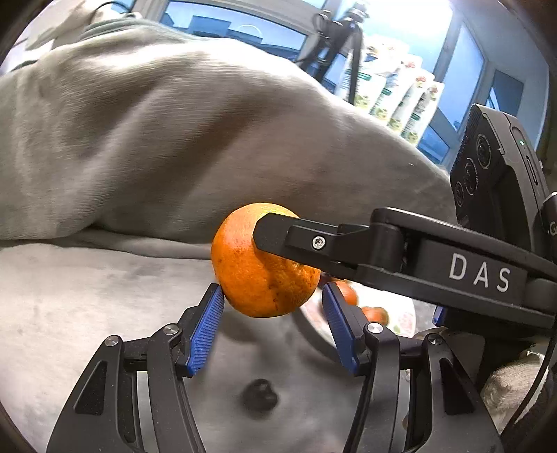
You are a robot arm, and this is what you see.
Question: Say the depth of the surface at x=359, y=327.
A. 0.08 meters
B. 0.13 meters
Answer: A

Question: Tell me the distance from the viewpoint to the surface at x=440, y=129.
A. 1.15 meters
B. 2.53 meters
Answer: A

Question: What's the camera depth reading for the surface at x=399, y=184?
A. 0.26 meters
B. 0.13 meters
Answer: A

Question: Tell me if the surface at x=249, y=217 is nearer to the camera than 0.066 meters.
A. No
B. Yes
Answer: A

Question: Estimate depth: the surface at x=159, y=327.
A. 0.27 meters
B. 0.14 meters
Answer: B

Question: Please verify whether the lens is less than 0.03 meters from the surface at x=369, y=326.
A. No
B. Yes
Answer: A

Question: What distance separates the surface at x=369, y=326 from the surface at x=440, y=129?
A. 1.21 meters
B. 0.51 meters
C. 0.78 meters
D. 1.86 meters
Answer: D

